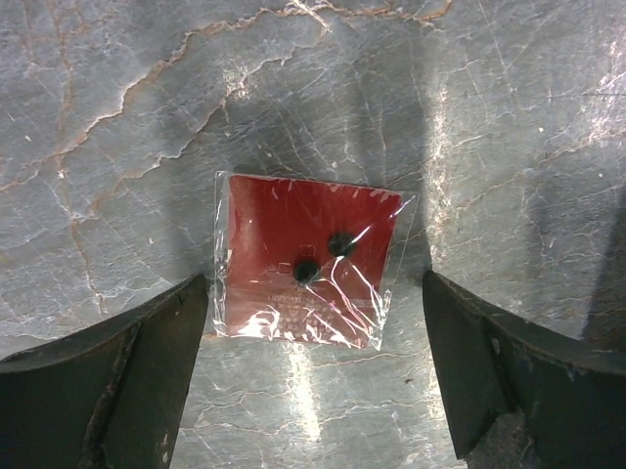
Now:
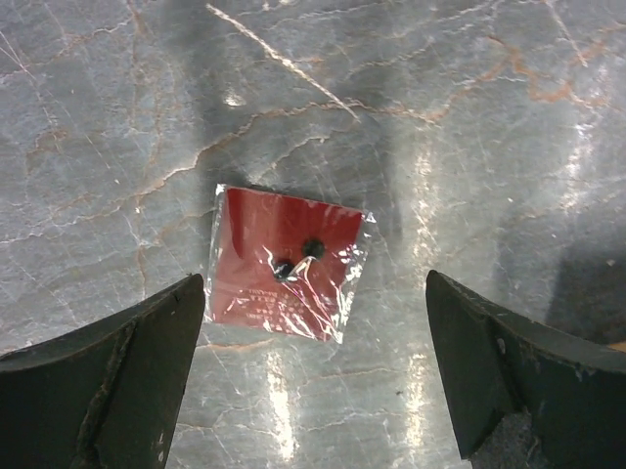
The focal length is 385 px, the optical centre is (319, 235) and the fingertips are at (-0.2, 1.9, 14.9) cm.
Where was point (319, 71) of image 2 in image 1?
out of view
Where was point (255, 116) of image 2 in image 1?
[190, 34]
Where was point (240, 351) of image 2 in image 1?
[212, 340]
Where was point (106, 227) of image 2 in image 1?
[26, 198]
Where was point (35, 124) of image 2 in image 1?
out of view
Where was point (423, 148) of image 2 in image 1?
[419, 63]
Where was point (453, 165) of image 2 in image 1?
[462, 85]
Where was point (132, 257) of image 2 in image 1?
[65, 234]
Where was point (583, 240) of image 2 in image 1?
out of view
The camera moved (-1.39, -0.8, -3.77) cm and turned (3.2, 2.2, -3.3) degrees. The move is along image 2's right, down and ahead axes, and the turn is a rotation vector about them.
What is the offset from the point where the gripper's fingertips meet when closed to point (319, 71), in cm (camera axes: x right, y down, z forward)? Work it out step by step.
In image 1: out of view, so can't triangulate
Depth by eye: about 14.6 cm
Right of the camera = (x - centre x) * depth / focal length = (319 - 319) * 14.6 / 385 = 0.0 cm
Down from the camera = (y - centre y) * depth / focal length = (71 - 235) * 14.6 / 385 = -6.2 cm
Offset = (right, down, depth) - fingertips = (0.0, -6.2, 14.6) - (-0.2, 1.9, 14.9) = (0.2, -8.1, -0.3) cm
Between the fingers? no
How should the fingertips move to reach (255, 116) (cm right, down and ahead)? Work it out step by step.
In image 1: (190, 34)
Lens distortion: small
Corrected for the turn = (190, 34) rotated by (-3.2, -2.2, 3.3) degrees = (188, 51)
Parallax in x = 188 - 255 = -67 px
Pixels from centre = 188 - 319 = -131 px
Depth = (focal length * move right - pixels from centre * move ahead) / parallax = (385 * (-1.39) - (-131) * (-3.77)) / (-67) = (-535.15 - 493.87) / (-67) = -1029.02 / (-67) = 15.4 cm
Right of the camera = (x - centre x) * depth / focal length = (255 - 319) * 15.4 / 385 = -2.6 cm
Down from the camera = (y - centre y) * depth / focal length = (116 - 235) * 15.4 / 385 = -4.8 cm
Offset = (right, down, depth) - fingertips = (-2.6, -4.8, 15.4) - (-0.2, 1.9, 14.9) = (-2.4, -6.7, 0.5) cm
Between the fingers? no
